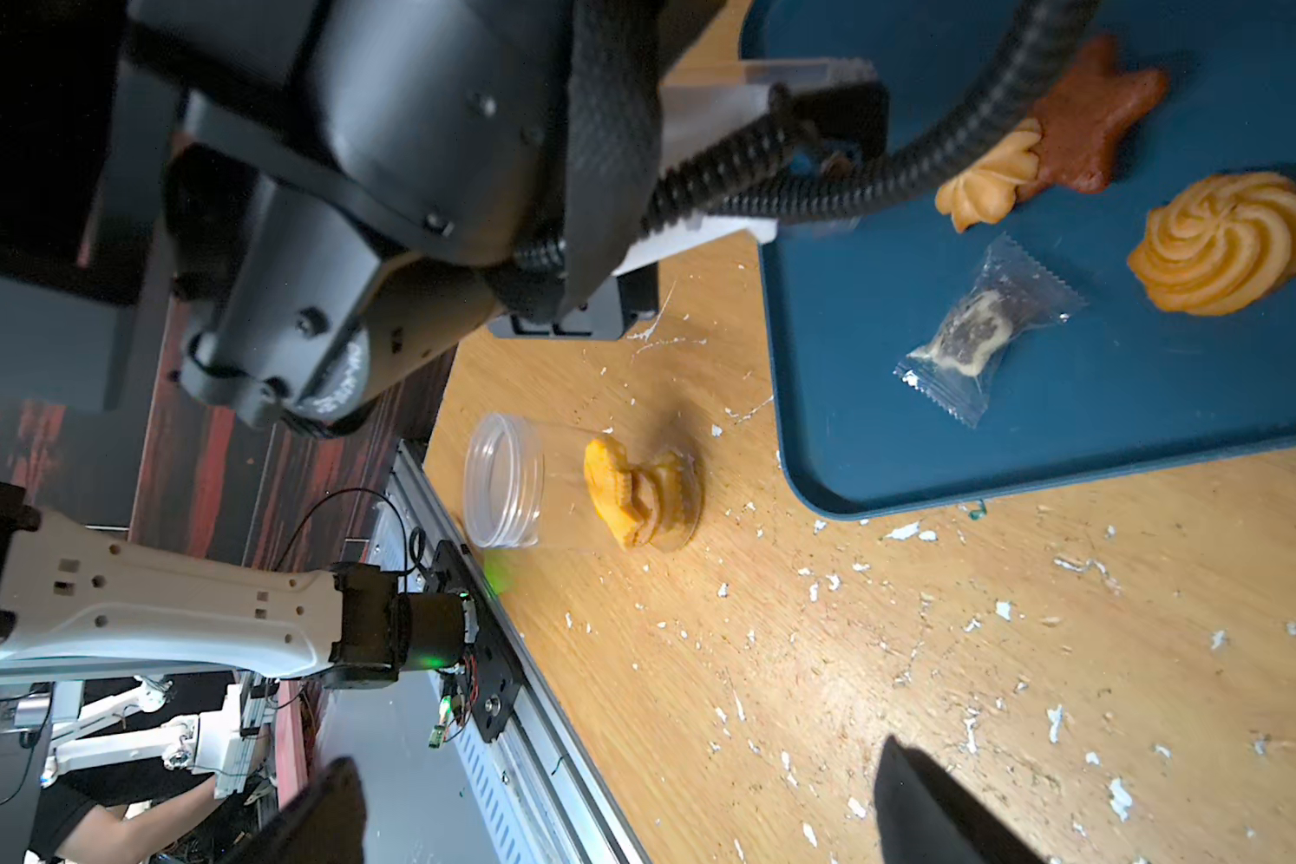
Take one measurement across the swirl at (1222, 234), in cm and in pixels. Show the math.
Real size ≈ 3.9 cm
Endpoints: (1191, 186), (1262, 297)
Apparent size = √((1262 - 1191)² + (297 - 186)²) = 132 px
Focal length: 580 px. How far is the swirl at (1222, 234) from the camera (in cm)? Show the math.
Distance = focal length · real size / apparent size = 580 · 3.9 / 132 = 17.1 cm
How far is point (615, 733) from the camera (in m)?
0.379
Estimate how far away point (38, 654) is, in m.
0.299
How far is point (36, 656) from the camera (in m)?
0.301
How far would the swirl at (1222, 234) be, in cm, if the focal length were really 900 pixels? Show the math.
Distance = focal length · real size / apparent size = 900 · 3.9 / 132 = 26.6 cm
